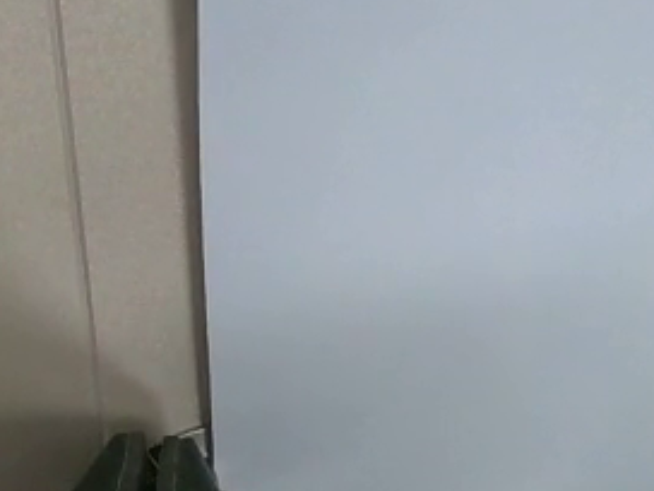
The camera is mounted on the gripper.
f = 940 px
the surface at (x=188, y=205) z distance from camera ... 14 cm
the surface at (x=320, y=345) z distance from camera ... 16 cm
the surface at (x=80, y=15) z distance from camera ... 13 cm
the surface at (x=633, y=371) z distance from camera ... 20 cm
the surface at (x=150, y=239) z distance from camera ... 14 cm
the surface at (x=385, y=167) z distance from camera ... 16 cm
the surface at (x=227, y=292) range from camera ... 15 cm
